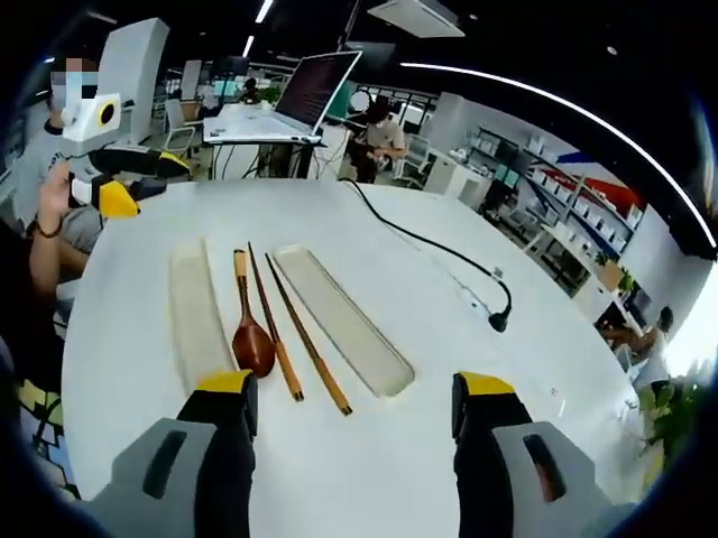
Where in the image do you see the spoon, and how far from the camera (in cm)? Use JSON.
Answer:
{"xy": [251, 335], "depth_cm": 19.3}

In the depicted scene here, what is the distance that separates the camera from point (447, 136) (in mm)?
4198

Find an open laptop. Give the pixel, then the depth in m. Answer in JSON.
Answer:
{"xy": [303, 96], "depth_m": 0.497}

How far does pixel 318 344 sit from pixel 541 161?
505.8 cm

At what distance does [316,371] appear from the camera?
0.204 meters

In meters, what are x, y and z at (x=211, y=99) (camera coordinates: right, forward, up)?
(-2.246, 2.408, 2.604)

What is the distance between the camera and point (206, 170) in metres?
2.130

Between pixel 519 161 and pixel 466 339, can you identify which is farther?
pixel 519 161

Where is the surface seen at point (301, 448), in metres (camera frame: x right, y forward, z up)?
(-0.044, 0.142, -0.143)

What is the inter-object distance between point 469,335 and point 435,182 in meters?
2.984

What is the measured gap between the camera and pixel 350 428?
0.551 ft

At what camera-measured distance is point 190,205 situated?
1.118 feet

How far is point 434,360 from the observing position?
0.831 feet

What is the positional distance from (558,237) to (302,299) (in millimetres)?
2758

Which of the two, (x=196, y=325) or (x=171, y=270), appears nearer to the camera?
(x=196, y=325)

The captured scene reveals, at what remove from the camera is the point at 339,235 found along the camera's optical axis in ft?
1.322

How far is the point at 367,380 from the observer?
211 mm

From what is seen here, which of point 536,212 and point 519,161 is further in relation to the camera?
point 536,212

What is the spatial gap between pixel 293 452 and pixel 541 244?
4020 mm

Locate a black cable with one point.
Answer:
(447,249)
